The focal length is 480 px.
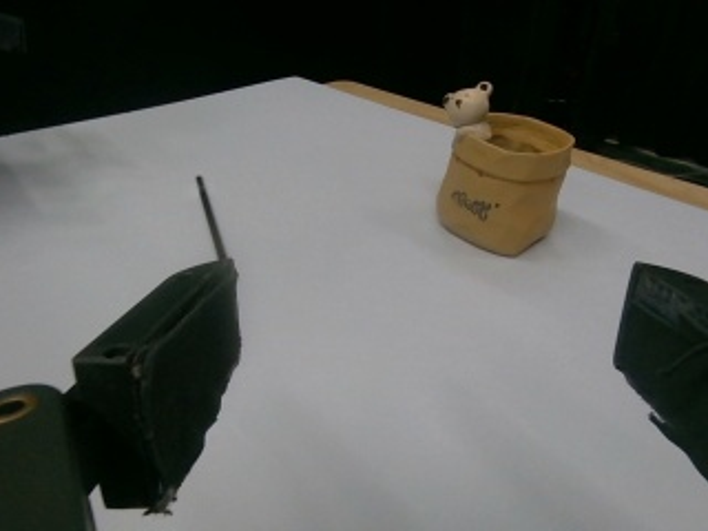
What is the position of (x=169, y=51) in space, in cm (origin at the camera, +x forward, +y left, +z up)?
(112.3, 42.3, 49.1)

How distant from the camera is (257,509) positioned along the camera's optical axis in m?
0.19

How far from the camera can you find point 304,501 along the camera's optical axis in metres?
0.19

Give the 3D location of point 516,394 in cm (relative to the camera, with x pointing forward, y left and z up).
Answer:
(23.4, -8.0, -6.4)

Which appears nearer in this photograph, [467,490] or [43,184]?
[467,490]

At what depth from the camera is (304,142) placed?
50.6 cm

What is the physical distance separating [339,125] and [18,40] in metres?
0.30

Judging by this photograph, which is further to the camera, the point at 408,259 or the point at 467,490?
the point at 408,259

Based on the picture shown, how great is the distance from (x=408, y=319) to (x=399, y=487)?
103 millimetres

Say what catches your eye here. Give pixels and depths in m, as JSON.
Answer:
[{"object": "tan pouch", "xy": [503, 182], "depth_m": 0.302}]

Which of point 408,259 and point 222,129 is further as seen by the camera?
point 222,129

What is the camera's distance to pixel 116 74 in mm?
1050

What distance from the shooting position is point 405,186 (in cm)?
42.2

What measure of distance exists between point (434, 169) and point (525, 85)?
1.30 m

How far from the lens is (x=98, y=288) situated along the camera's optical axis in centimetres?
31.0

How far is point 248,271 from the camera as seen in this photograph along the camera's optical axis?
1.060 ft

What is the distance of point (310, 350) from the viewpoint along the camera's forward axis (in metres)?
0.26

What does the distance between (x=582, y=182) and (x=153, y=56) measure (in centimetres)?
101.8
